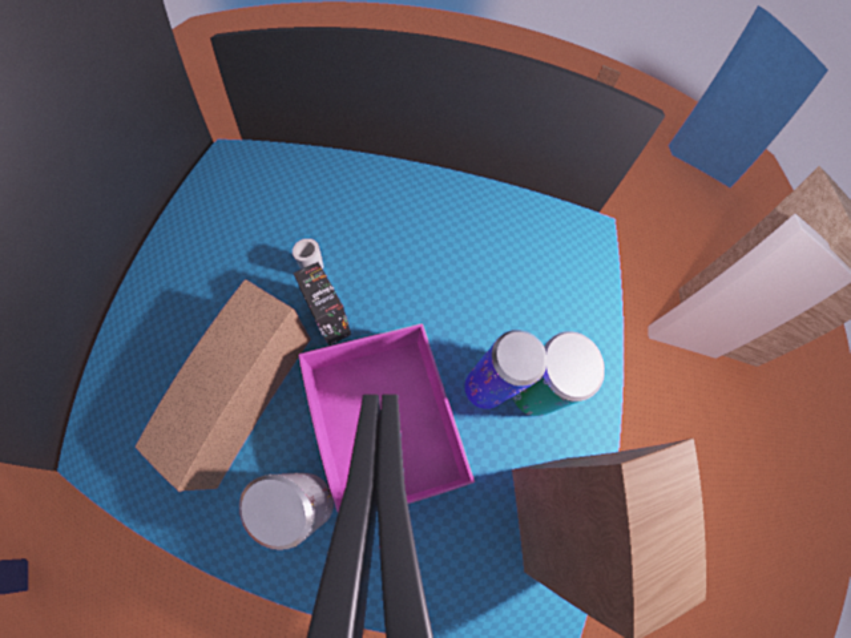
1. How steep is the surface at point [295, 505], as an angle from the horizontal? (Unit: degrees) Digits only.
1
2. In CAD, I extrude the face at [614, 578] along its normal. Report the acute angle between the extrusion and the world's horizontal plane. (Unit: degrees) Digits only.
0
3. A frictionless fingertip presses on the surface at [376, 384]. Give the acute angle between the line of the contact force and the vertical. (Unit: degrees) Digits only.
0
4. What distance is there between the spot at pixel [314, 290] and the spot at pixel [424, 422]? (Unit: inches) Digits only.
7.7
